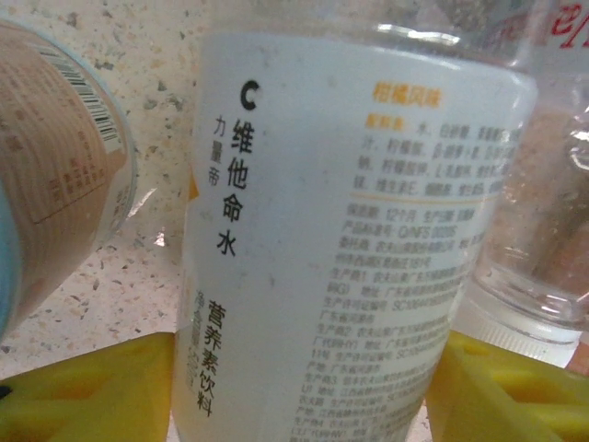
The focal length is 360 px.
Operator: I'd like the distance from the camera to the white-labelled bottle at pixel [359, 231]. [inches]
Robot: 2.2 inches
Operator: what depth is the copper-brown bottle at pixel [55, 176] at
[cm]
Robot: 6.7 centimetres
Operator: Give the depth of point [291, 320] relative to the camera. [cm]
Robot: 6.0 centimetres
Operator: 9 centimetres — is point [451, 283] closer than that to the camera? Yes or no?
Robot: Yes
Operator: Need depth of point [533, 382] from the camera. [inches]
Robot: 2.7 inches
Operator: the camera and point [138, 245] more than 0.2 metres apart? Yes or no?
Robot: No
